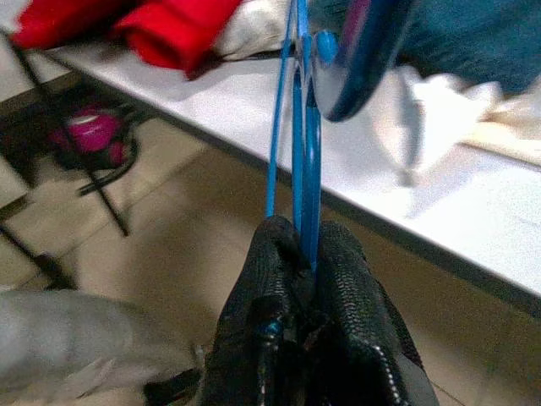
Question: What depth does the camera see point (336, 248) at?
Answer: 7.6 centimetres

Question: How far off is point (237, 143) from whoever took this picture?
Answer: 22.3 centimetres

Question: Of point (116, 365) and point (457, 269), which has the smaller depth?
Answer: point (457, 269)

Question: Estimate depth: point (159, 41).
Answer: 29.4 centimetres

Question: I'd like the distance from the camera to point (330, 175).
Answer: 19.6 centimetres

